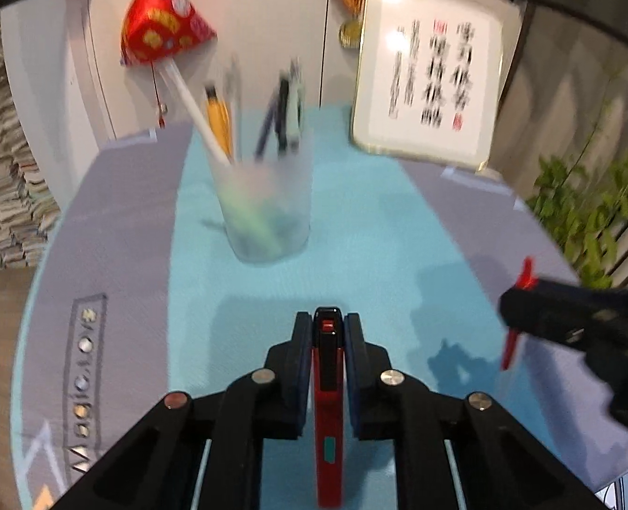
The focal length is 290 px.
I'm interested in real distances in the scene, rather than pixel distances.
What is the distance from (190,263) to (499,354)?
25.6cm

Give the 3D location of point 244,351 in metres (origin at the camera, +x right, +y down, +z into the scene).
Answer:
(-0.047, 0.064, 0.178)

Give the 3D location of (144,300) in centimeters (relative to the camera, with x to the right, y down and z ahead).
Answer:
(-13.5, 3.6, 19.6)

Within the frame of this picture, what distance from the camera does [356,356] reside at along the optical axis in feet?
0.289

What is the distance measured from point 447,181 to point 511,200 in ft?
0.306

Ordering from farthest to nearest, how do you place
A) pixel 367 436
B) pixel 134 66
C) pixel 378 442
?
pixel 134 66
pixel 378 442
pixel 367 436

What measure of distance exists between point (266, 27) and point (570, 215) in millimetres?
750

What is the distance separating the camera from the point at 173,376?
0.162m

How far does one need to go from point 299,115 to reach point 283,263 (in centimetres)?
11.3

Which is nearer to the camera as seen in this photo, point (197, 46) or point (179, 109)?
point (197, 46)

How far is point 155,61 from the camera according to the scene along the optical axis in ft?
1.435

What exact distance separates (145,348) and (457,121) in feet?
1.338

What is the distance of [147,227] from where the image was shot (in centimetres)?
24.4

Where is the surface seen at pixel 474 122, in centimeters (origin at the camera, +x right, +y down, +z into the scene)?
(20.7, -17.3, 30.1)

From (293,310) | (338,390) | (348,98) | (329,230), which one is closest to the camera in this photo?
(338,390)

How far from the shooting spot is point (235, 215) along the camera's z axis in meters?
0.185

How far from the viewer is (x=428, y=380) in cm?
16.6

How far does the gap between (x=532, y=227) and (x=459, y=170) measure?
12.2 centimetres

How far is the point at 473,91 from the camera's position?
0.283 m

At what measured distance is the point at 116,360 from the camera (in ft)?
0.534

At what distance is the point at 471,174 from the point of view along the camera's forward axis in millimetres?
324

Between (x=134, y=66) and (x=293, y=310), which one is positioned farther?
(x=134, y=66)

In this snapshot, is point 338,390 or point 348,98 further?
point 348,98
